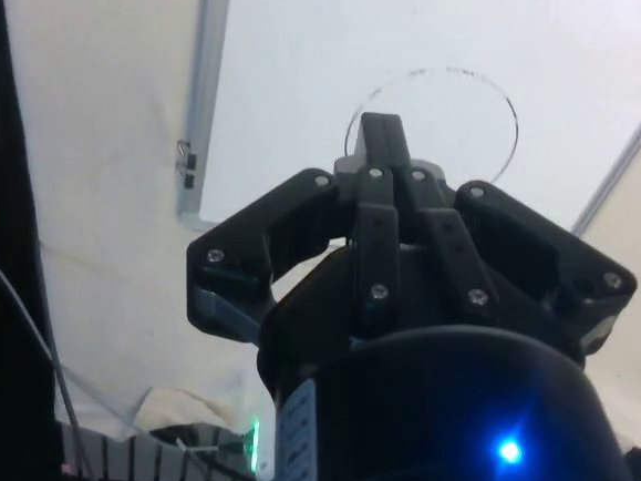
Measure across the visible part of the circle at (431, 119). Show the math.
Physical size ≈ 14.3 cm
Edges: (365, 99), (515, 146)
Size in pixels = sqrt((515 - 365)^2 + (146 - 99)^2) = 157 px
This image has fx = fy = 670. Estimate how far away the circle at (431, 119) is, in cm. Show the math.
Depth = focal length * physical size / size in pixels = 670 * 14.3 / 157 = 61.0 cm
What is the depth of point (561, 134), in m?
0.591
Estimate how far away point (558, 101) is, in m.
0.569
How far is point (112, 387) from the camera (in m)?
0.897
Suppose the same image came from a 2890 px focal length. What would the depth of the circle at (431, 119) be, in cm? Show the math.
Depth = focal length * physical size / size in pixels = 2890 * 14.3 / 157 = 263.2 cm
